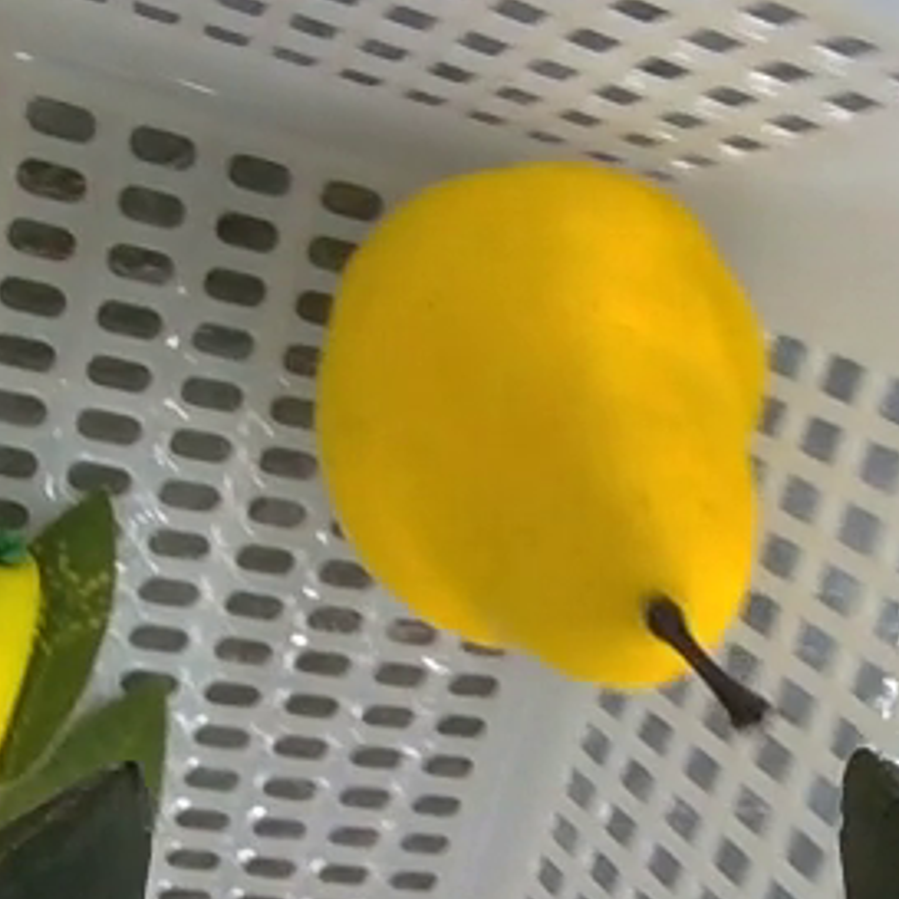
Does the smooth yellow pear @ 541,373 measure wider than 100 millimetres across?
no
